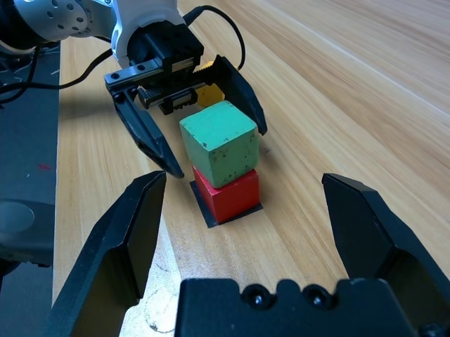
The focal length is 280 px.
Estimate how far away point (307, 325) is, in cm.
5.1
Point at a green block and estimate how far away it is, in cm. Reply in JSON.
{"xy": [218, 142], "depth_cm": 17.9}
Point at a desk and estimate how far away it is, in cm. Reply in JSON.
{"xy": [365, 76], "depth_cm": 34.3}
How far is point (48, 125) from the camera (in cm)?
167.9
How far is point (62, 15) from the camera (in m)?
0.264
